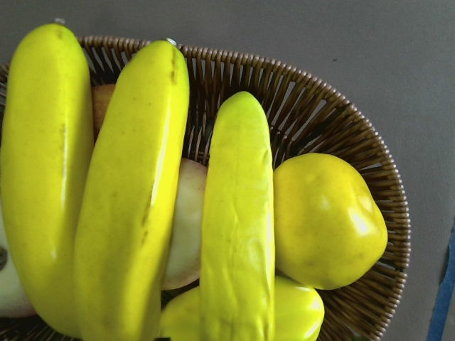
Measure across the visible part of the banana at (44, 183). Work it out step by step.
True size ≈ 14.8 cm
Endpoints: (35, 308), (56, 23)
Size in the image = √((56 - 35)² + (308 - 23)²) = 286 px
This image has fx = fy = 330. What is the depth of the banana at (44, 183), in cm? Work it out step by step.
Depth = focal length × true size / size in the image = 330 × 14.8 / 286 = 17.1 cm
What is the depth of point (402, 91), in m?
0.234
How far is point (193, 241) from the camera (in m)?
0.173
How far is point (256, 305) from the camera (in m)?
0.141
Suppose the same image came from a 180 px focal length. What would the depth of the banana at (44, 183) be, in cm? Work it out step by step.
Depth = focal length × true size / size in the image = 180 × 14.8 / 286 = 9.3 cm
